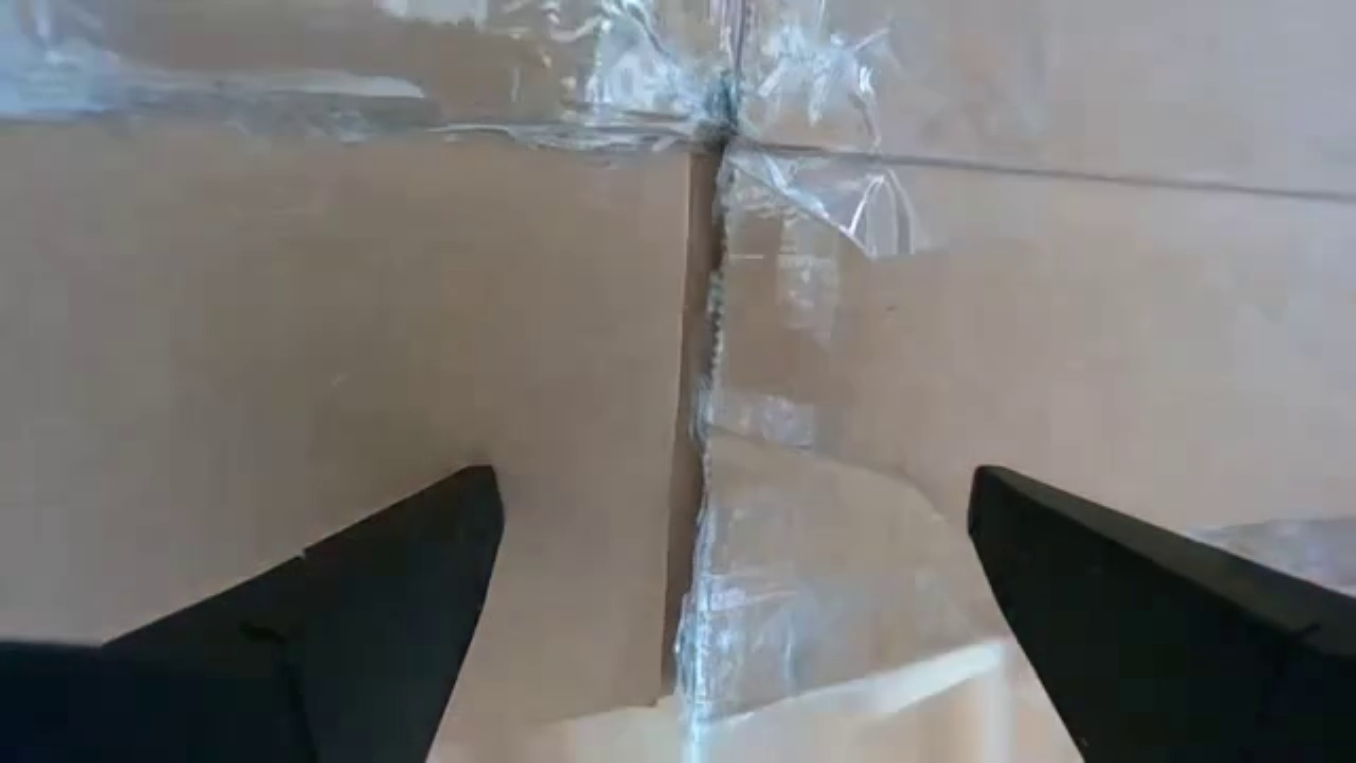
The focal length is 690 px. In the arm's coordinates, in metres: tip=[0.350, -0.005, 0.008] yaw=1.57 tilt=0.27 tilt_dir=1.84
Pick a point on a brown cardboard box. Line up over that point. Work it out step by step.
Brown cardboard box: pixel (318, 318)
Where the gripper would land: (710, 459)
Error right in the picture ≈ -0.060 m
Error up in the picture ≈ 0.030 m
Picture right, in the arm's axes = (cos(yaw), sin(yaw)) = (cos(1.57), sin(1.57)) = (0.001, 1.000)
Picture up, in the arm's axes = (-sin(yaw), cos(yaw)) = (-1.000, 0.001)
Move = error right · picture right + error up · picture up = -0.060 · (0.001, 1.000) + 0.030 · (-1.000, 0.001) = (-0.030, -0.060) m
Target = tip + move = (0.350, -0.005) + (-0.030, -0.060) = (0.320, -0.065) m
Distance to move = √((-0.030)² + (-0.060)²) = 0.067 m
Already lined up (within 0.02 m)? 0.067 ≥ 0.02, so no
